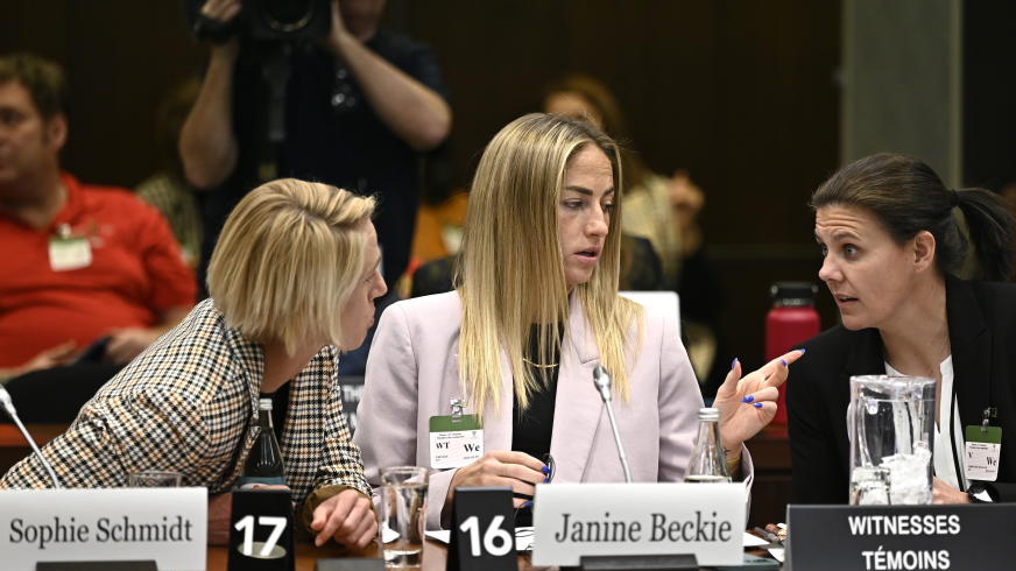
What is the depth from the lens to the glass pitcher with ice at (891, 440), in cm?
953.7
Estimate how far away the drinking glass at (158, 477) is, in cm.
942.7
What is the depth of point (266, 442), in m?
9.74
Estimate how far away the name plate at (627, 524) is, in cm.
936.7
